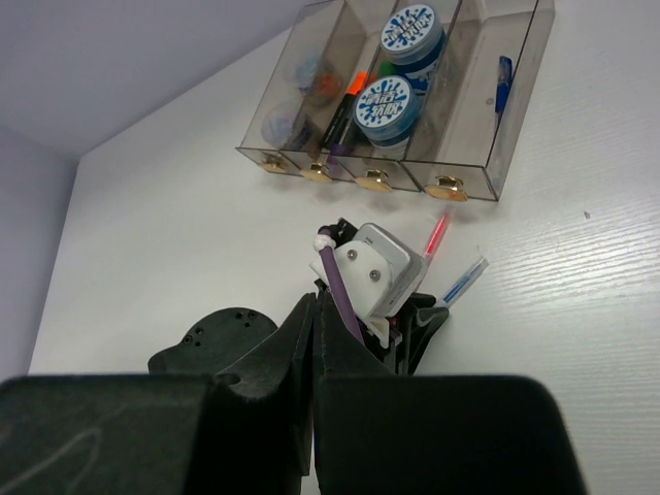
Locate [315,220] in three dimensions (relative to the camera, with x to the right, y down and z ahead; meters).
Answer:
(-0.021, -0.037, 0.497)

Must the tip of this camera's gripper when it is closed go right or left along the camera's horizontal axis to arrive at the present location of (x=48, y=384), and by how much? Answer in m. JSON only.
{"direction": "left", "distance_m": 0.018}

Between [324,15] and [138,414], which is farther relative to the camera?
[324,15]

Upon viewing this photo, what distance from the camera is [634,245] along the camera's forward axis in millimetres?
315

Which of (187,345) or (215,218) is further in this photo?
(215,218)

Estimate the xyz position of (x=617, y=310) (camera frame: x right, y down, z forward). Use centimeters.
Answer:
(21.7, 4.6, 30.7)

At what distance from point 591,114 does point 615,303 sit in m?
0.175

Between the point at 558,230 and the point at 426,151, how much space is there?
144mm

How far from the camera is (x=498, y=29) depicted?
0.449 metres

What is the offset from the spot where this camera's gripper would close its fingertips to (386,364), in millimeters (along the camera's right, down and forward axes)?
(41, 57, 122)

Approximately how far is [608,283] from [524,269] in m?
0.062

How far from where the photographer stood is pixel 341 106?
0.512 meters

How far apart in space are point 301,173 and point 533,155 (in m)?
0.246

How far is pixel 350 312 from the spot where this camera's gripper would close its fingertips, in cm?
6.8

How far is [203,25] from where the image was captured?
66.8 cm

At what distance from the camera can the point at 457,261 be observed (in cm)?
38.6

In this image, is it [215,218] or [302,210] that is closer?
[302,210]

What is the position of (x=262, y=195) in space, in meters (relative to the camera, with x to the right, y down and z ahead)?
(-0.095, -0.075, 0.560)

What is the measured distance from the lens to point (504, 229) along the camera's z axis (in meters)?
0.373

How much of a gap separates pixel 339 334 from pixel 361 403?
2.80 inches

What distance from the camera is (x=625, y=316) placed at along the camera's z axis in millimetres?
303

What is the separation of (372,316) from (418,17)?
0.344m

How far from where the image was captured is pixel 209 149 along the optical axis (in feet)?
2.187

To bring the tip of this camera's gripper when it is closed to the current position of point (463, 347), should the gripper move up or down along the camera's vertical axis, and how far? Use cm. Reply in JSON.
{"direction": "down", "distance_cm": 6.6}

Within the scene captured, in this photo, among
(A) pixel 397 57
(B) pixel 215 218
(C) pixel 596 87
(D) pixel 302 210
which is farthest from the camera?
(B) pixel 215 218

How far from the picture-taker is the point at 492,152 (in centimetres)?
35.3

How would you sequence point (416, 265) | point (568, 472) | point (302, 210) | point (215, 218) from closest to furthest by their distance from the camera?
point (568, 472), point (416, 265), point (302, 210), point (215, 218)
